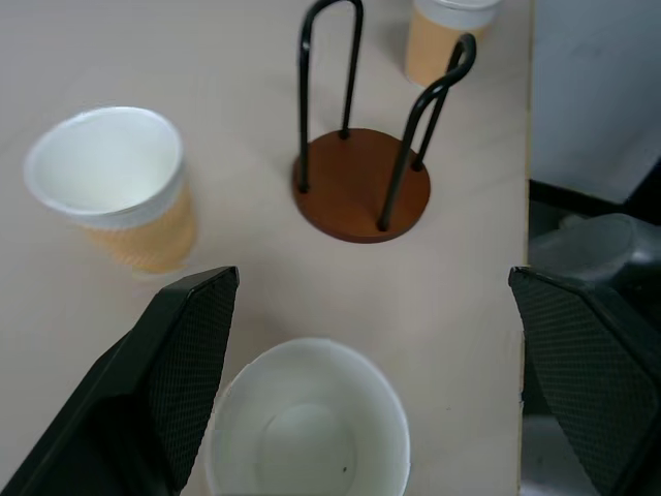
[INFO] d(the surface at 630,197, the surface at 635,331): 1.116 meters
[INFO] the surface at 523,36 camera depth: 0.419 meters
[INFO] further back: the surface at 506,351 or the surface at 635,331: the surface at 506,351
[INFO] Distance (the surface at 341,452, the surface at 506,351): 0.121 meters
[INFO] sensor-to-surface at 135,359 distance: 0.062 meters
